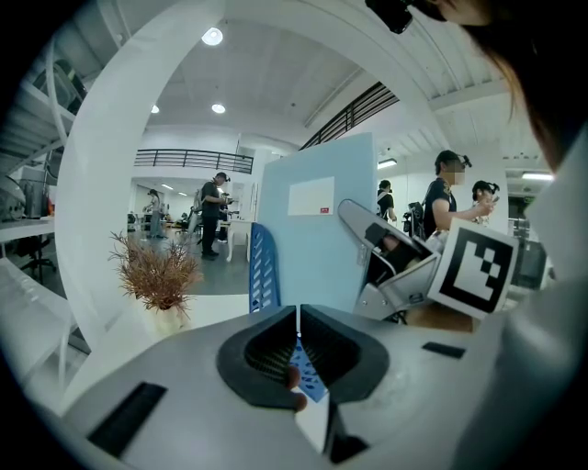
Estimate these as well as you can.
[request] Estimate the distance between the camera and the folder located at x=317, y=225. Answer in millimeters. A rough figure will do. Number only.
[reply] 199
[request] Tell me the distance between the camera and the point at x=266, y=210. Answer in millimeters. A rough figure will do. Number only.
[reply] 272
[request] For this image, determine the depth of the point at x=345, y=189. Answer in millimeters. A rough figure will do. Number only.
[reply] 170
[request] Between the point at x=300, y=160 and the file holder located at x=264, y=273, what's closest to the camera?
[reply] point at x=300, y=160
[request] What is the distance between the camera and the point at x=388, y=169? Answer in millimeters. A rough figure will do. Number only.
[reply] 2759
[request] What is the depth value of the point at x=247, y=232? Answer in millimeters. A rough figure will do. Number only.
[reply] 2371
